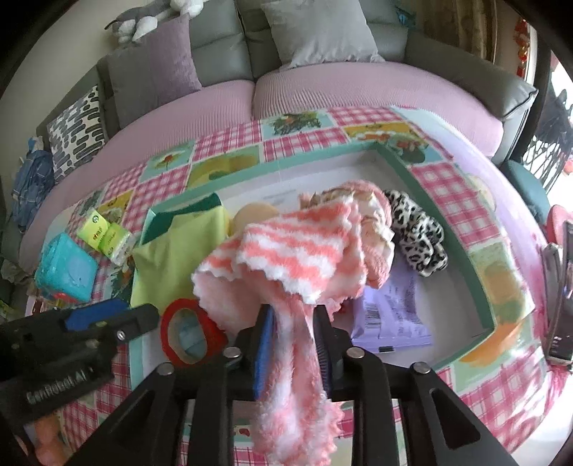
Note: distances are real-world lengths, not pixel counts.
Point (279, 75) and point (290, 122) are eighteen inches apart.
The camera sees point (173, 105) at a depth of twenty-two inches.
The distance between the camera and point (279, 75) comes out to twenty-two inches.
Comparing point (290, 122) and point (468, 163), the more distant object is point (290, 122).
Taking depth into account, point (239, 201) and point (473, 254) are ten inches apart.
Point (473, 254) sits six inches from the camera.
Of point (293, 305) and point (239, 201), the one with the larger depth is point (239, 201).
